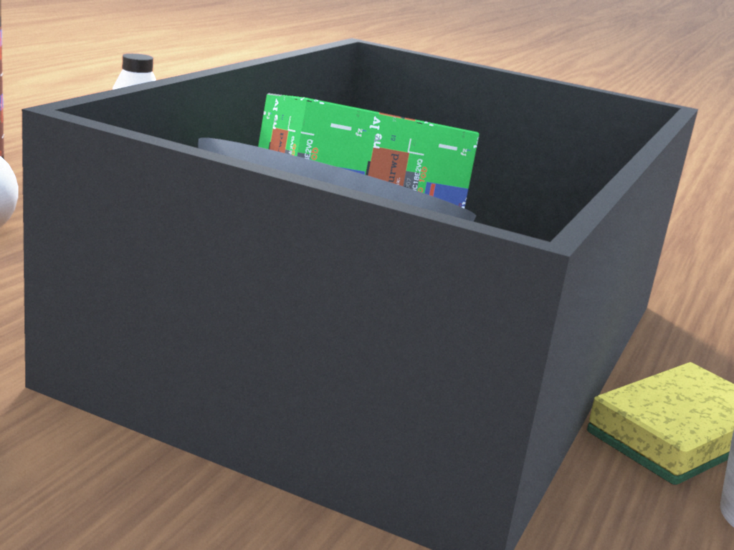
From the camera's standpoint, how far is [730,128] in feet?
5.07

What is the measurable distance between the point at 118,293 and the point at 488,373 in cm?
21.0

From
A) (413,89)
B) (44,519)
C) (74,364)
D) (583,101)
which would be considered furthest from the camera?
(413,89)

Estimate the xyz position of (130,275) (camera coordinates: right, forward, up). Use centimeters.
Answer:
(-12.6, 52.2, 0.0)

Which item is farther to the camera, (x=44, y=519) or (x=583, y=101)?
(x=583, y=101)

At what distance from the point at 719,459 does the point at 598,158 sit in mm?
283

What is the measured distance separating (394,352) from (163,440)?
16.2 centimetres

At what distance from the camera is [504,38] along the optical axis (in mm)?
2143

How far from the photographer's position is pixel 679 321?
2.626 feet

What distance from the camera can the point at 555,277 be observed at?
41.9cm

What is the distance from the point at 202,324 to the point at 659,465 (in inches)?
11.10

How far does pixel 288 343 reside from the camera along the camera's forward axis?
0.49 metres

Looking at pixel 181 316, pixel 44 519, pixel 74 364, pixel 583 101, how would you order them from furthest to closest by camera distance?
pixel 583 101 > pixel 74 364 > pixel 181 316 > pixel 44 519

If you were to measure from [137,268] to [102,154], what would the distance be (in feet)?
0.20

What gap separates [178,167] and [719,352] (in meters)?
0.47

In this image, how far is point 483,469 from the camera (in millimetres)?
464

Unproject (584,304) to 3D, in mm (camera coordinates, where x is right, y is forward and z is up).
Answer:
(109, 490, -15)

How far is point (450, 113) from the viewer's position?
2.724 ft

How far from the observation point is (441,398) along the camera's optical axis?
0.46m

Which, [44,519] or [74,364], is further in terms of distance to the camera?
[74,364]

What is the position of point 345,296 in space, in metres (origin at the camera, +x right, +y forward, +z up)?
(-0.010, 0.468, -0.010)

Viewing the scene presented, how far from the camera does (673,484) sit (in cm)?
57.3
